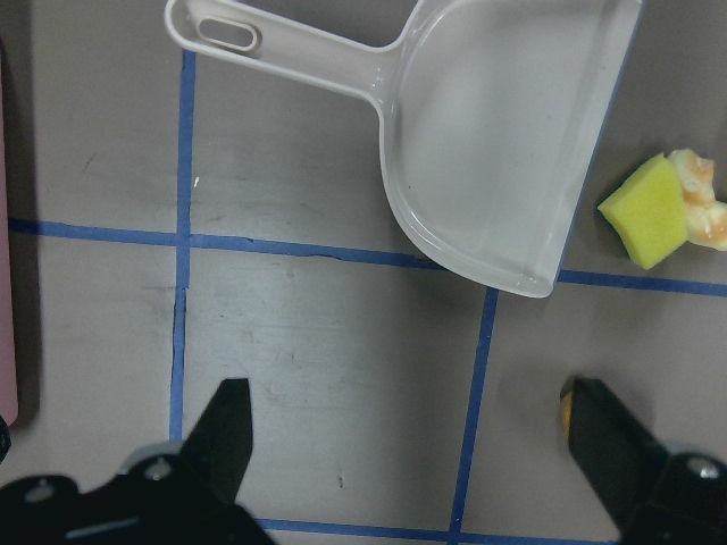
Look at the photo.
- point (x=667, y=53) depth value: 38.1 centimetres
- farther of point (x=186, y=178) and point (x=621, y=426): Point (x=186, y=178)
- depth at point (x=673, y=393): 43.7 centimetres
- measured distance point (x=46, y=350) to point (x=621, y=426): 43.0 centimetres
